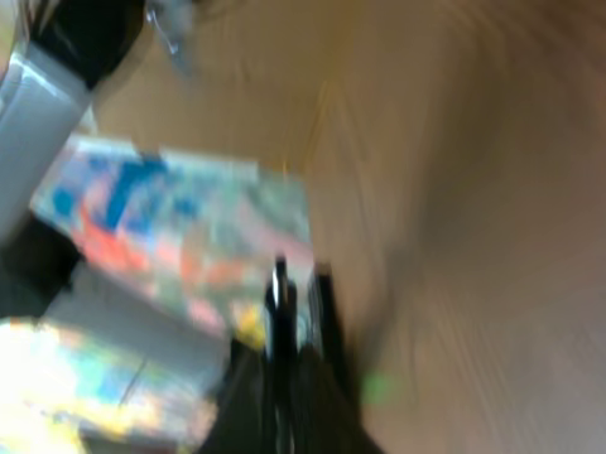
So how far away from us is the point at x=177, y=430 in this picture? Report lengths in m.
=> 1.664m
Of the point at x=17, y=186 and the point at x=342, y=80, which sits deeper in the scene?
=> the point at x=342, y=80
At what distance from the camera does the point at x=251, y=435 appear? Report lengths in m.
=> 0.062m
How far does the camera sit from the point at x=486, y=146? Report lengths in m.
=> 0.318m
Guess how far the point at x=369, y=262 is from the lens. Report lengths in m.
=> 0.507m
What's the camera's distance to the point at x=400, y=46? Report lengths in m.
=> 0.507m
